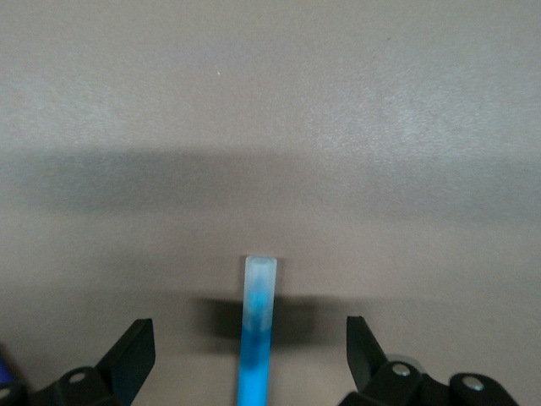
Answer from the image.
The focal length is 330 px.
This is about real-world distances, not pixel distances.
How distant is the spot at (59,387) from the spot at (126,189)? Approximately 8.7 centimetres.
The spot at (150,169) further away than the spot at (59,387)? Yes.
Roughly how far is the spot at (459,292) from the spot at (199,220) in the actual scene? Approximately 13.5 centimetres.
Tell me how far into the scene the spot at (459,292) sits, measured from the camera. Approximately 16.3 centimetres.
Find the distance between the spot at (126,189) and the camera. Approximately 15.9 centimetres.
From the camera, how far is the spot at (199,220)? Approximately 16.0 centimetres.
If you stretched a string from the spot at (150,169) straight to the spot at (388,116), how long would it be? Approximately 11.5 centimetres.
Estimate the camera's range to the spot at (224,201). Approximately 15.9 centimetres.
